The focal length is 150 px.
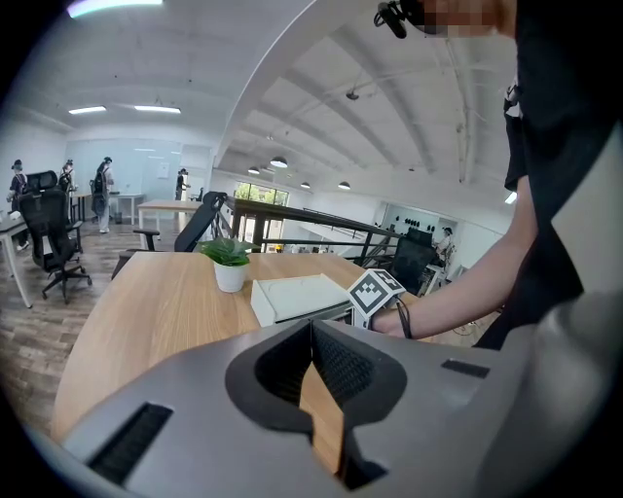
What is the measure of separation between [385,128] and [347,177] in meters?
2.96

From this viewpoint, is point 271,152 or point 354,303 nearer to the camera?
point 354,303

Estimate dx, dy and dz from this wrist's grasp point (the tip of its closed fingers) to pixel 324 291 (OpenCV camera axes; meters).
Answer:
(0.031, 0.066, 0.312)

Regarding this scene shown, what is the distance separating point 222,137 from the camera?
2.22m

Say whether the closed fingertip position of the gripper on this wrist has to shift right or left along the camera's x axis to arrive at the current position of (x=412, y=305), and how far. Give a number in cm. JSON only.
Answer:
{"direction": "right", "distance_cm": 16.5}

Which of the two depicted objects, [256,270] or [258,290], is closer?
[258,290]

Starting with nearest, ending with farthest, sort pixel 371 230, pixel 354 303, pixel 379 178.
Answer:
pixel 354 303 → pixel 371 230 → pixel 379 178

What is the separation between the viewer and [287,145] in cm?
443.4

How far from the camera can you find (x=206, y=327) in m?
0.28

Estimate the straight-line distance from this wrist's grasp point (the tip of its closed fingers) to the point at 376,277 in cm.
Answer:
17.3

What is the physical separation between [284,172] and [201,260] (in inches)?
259.14

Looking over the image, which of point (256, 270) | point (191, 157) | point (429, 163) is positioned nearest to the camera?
point (256, 270)

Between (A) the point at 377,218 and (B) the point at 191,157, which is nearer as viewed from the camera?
(B) the point at 191,157

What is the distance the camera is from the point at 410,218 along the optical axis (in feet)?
16.60

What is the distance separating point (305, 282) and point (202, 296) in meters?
0.31

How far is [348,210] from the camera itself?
5834 mm

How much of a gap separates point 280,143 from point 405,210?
17.228ft

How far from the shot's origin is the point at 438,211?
389.6 centimetres

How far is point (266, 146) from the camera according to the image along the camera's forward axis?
467.0cm

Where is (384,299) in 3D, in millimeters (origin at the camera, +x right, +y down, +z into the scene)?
(121, 79, 221)

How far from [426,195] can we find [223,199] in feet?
18.92

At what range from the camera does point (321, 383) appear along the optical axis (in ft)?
0.74

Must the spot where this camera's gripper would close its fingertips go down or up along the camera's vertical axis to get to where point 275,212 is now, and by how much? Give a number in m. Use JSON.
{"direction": "up", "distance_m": 0.300}

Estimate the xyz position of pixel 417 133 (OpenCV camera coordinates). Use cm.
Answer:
(257.3, -285.8, 254.9)

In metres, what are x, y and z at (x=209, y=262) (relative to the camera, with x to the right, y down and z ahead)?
(-0.431, 0.048, 0.554)

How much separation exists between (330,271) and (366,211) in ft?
17.68

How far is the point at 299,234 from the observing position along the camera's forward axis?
5874mm
